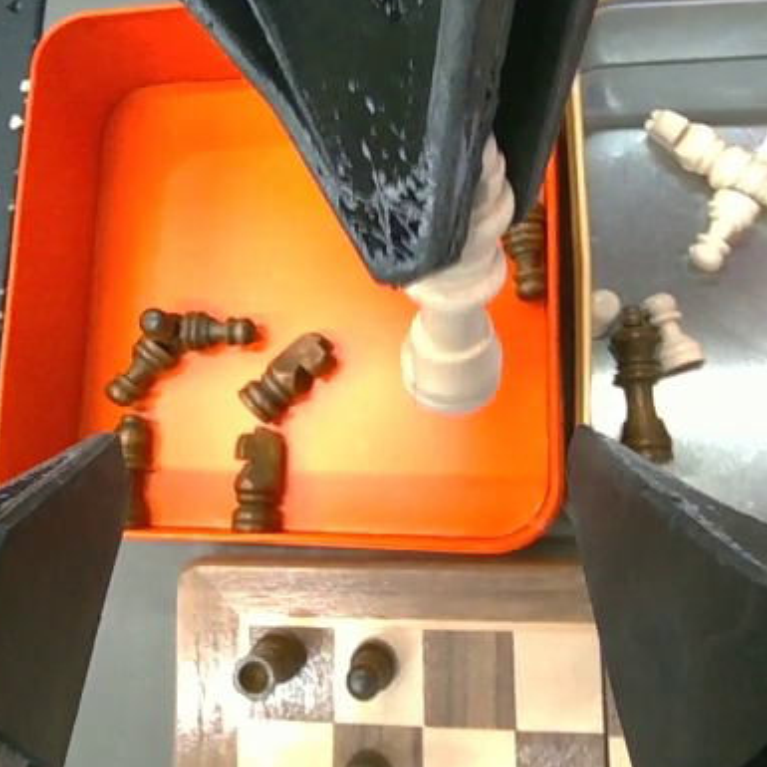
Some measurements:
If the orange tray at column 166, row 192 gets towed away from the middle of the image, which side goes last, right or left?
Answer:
right
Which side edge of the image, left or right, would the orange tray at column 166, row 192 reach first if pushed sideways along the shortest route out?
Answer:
left
